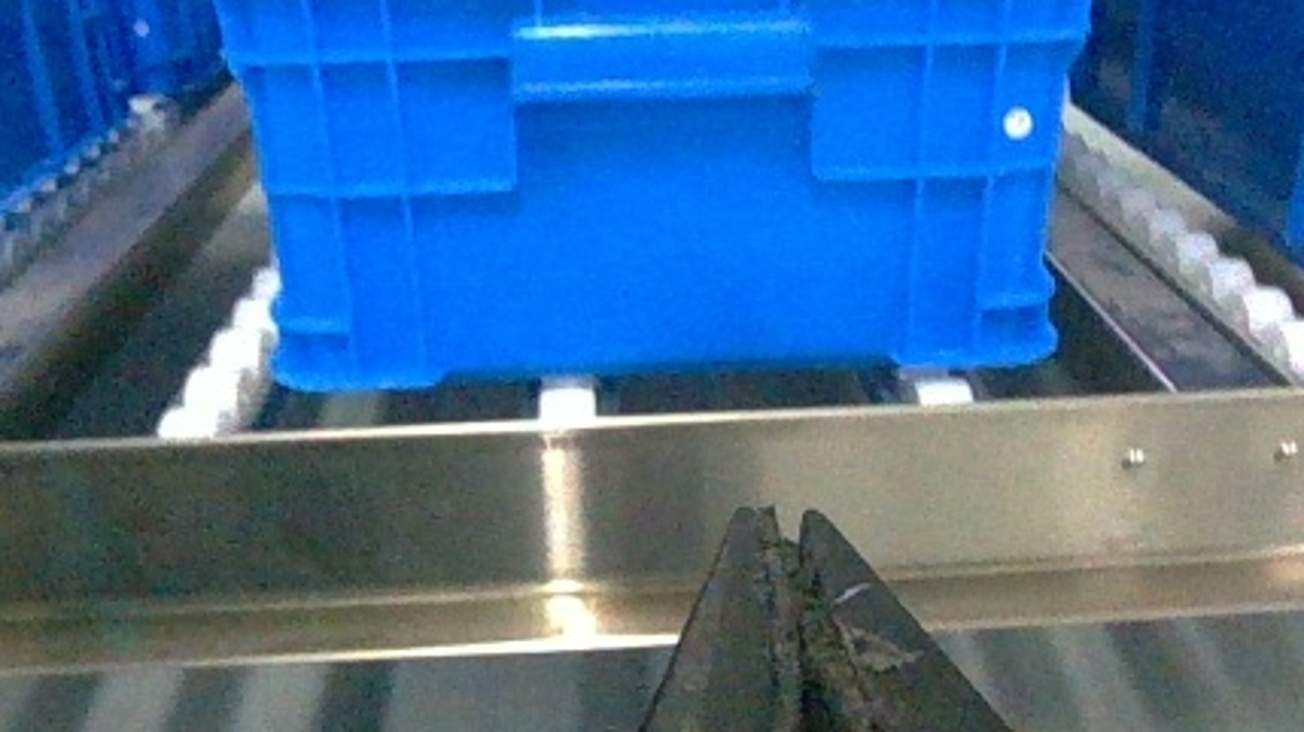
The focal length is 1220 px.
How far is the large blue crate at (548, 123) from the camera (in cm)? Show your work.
Real size ≈ 29.0 cm
Endpoints: (256, 135), (1061, 103)
Size in pixels = √((1061 − 256)² + (135 − 103)²) = 806 px
Distance from the camera = focal length × real size / size in pixels = 1220 × 29.0 / 806 = 43.9 cm
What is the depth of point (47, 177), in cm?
73.9
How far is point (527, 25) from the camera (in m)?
0.41
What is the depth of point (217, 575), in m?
0.44
